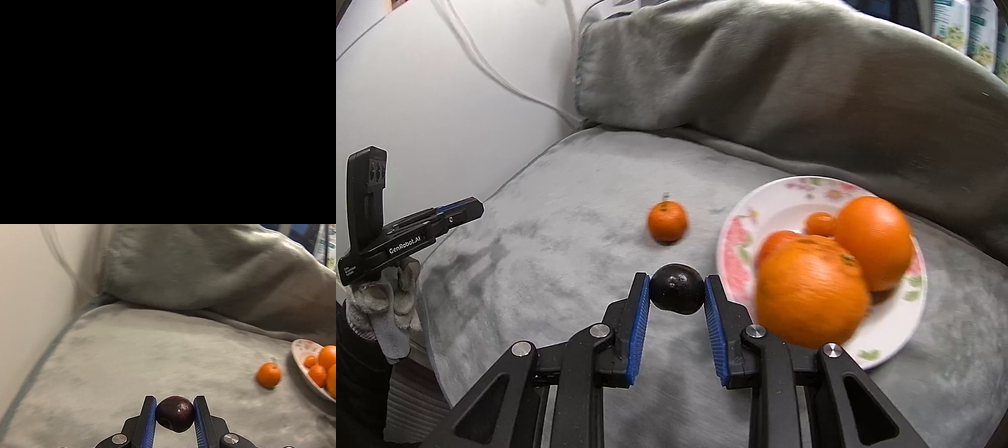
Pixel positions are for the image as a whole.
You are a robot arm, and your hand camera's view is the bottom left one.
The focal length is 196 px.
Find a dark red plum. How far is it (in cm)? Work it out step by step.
Pixel: (174, 415)
Edges: (169, 430), (181, 396)
Apparent size = √((181 - 169)² + (430 - 396)²) = 36 px
Real size ≈ 2.0 cm
Depth = focal length · real size / apparent size = 196 · 2.0 / 36 = 10.9 cm
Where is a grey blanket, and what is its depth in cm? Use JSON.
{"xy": [122, 368], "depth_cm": 22.7}
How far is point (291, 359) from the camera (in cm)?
32.6
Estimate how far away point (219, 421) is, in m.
0.09
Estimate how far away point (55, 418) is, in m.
0.15
